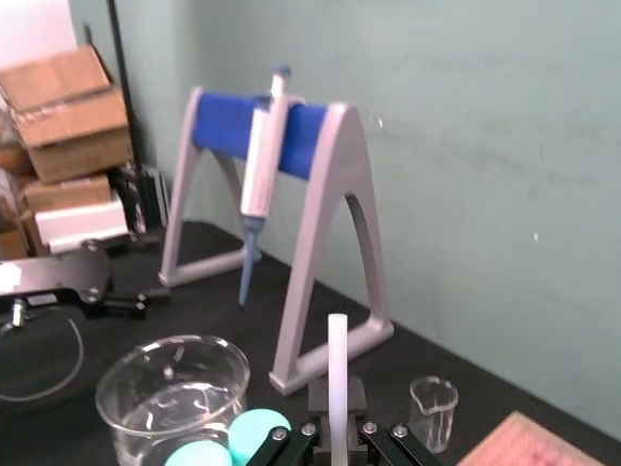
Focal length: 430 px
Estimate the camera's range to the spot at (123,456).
Looks like 25.3 cm.
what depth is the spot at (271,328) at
About 52.5 cm.
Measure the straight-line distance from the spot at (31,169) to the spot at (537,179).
Roughly 202.1 cm.
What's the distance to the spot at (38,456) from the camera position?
Close to 35.2 cm.
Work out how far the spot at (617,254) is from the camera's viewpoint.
It's about 55.9 cm away.
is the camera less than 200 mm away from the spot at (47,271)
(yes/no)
no
